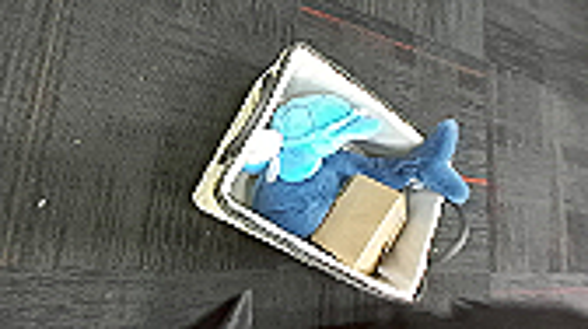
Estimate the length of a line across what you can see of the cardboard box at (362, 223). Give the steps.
Actual size ≈ 13.1 cm
Opposite edges: (341, 257), (386, 186)
Size in pixels = √((386 − 341)² + (257 − 186)²) = 84 px
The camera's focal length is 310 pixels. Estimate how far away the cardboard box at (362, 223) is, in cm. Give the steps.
Distance = focal length × actual size / size in pixels = 310 × 13.1 / 84 = 48.3 cm
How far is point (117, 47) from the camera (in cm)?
54.3
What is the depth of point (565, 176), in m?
1.073
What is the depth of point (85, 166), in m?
0.502
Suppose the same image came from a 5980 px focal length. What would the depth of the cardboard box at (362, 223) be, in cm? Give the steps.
Distance = focal length × actual size / size in pixels = 5980 × 13.1 / 84 = 932.6 cm
